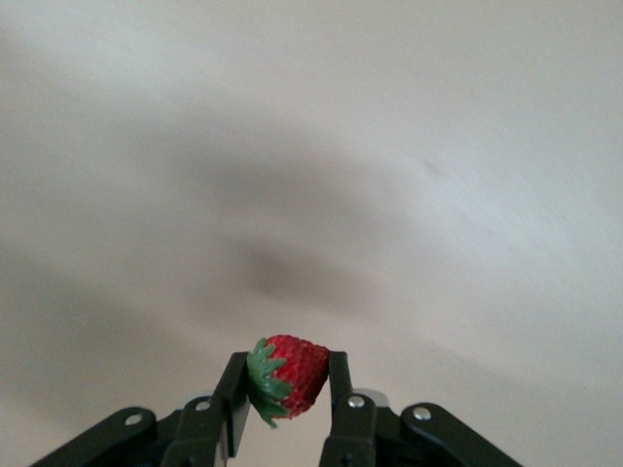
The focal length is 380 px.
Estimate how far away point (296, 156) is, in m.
0.240
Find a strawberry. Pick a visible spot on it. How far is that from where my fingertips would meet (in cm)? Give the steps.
Where the fingertips would meet: at (289, 372), depth ≈ 16.4 cm
Strawberry: at (288, 367), depth ≈ 13.6 cm
Ahead = object depth - fingertip depth = 13.6 - 16.4 = -2.8 cm
Right of the fingertips ≈ 0.2 cm
Down from the fingertips ≈ -1.2 cm
Distance = √(ahead² + right² + down²) = √((-2.8)² + 0.2² + (-1.2)²) = 3.1 cm
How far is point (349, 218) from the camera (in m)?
0.242
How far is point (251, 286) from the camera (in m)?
0.258
